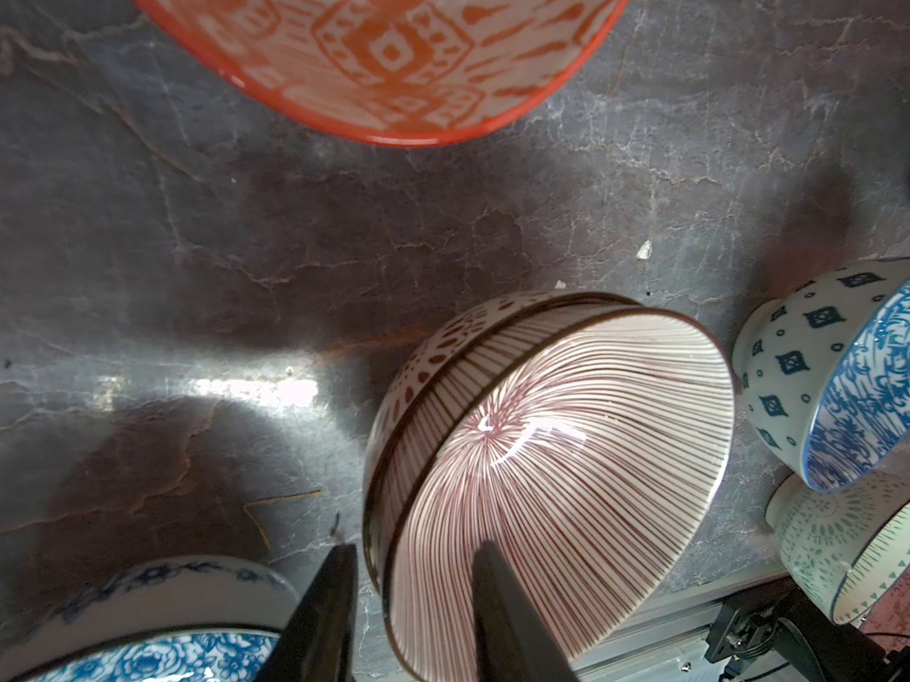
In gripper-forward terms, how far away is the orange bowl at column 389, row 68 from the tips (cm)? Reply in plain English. The approach-axis offset between the TCP and the orange bowl at column 389, row 68 is 5.7 cm.
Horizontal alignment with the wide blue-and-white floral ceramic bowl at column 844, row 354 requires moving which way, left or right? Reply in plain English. The side of the gripper that the wide blue-and-white floral ceramic bowl at column 844, row 354 is on is the right.
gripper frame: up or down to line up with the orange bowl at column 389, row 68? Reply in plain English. For pointing at the orange bowl at column 389, row 68, the required vertical shift in the gripper's frame is up.
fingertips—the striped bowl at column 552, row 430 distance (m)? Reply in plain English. The distance separating the striped bowl at column 552, row 430 from the fingertips is 0.078 m.
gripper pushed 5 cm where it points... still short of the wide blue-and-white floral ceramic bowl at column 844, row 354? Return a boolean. True
